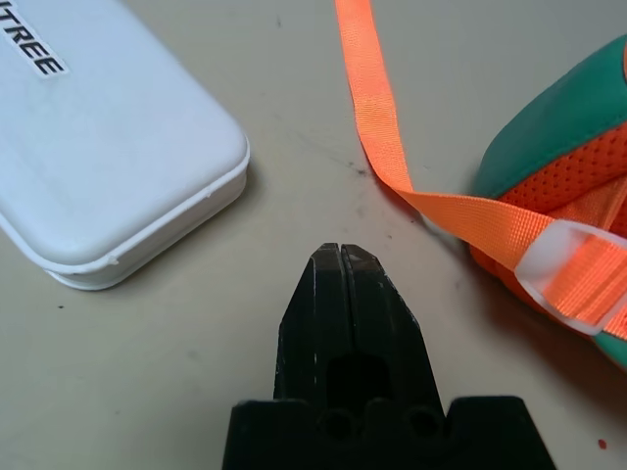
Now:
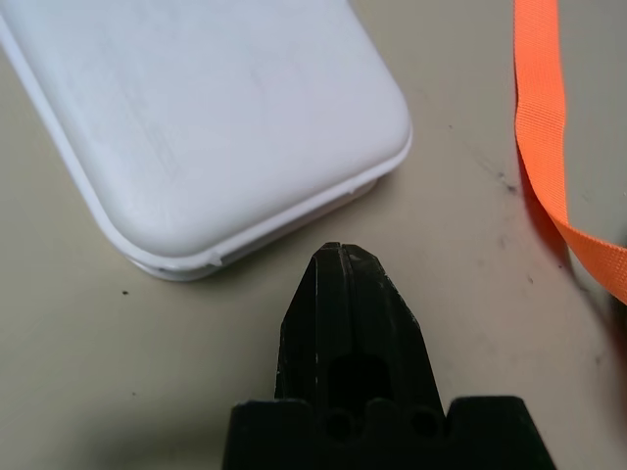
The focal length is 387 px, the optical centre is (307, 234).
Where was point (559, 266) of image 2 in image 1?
[412, 221]
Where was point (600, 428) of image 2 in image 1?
[467, 334]
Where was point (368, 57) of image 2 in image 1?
[208, 99]
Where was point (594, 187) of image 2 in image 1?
[429, 157]
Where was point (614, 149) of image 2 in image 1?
[440, 125]
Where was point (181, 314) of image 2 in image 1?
[101, 314]
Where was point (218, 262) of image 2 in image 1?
[116, 262]
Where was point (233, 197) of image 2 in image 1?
[117, 215]
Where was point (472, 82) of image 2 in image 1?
[313, 100]
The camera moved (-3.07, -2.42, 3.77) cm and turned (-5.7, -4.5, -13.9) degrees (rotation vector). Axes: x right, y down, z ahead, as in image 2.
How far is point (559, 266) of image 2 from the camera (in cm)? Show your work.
Same point in image 1: (412, 221)
Lens distortion: small
Without the rotation = (412, 221) rotated by (5.7, 4.5, 13.9) degrees = (451, 212)
Disparity in x = 451 - 559 = -108 px
Pixels from centre = 451 - 307 = 144 px
Depth = (focal length * move right - pixels from centre * move ahead) / disparity = (387 * (-3.07) - 144 * 3.77) / (-108) = (-1188.09 - 542.88) / (-108) = -1730.97 / (-108) = 16.0 cm
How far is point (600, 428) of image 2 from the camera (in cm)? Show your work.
Same point in image 1: (467, 334)
Lens distortion: small
Without the rotation = (467, 334) rotated by (5.7, 4.5, 13.9) degrees = (474, 336)
Disparity in x = 474 - 600 = -126 px
Pixels from centre = 474 - 307 = 167 px
Depth = (focal length * move right - pixels from centre * move ahead) / disparity = (387 * (-3.07) - 167 * 3.77) / (-126) = (-1188.09 - 629.59) / (-126) = -1817.68 / (-126) = 14.4 cm
